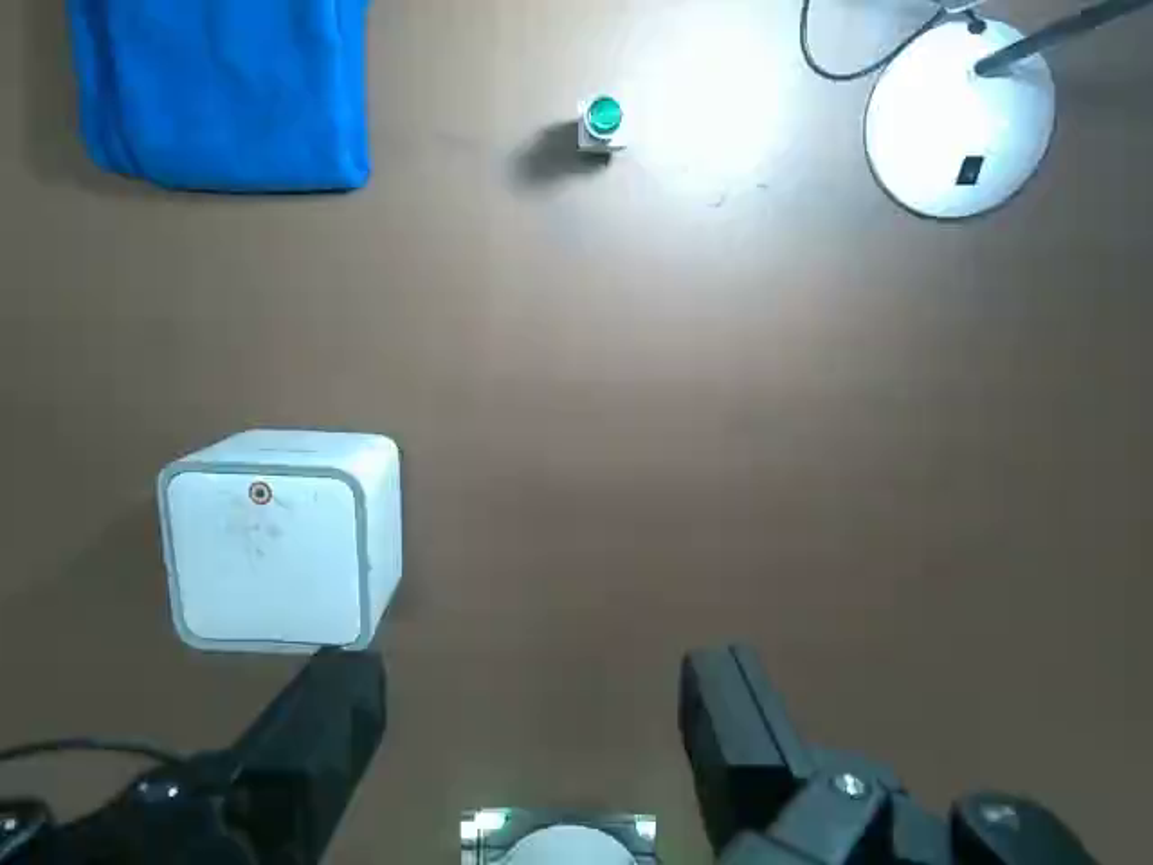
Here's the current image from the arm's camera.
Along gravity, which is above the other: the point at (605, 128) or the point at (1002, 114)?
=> The point at (605, 128).
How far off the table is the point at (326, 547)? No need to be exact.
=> 122 mm.
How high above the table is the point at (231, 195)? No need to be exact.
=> 0 mm.
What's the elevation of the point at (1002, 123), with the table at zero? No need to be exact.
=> 15 mm.
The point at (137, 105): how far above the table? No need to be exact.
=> 33 mm.
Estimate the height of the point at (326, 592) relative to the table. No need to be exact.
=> 122 mm.
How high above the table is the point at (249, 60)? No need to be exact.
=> 30 mm.
